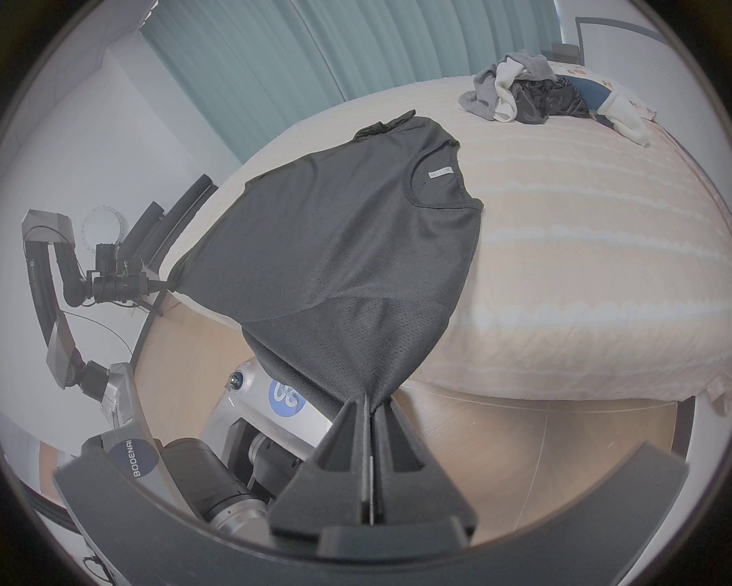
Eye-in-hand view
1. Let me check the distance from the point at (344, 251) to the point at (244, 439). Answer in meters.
It's about 0.438 meters.
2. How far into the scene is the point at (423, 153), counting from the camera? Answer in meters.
About 0.240 meters.
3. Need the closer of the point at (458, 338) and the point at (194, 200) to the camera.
The point at (458, 338) is in front.
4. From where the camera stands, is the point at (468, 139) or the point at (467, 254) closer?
the point at (467, 254)
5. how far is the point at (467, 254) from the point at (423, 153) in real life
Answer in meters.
Around 0.189 meters, point to point.
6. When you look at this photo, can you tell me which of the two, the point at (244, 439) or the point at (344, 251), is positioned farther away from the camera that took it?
The more distant is the point at (244, 439).
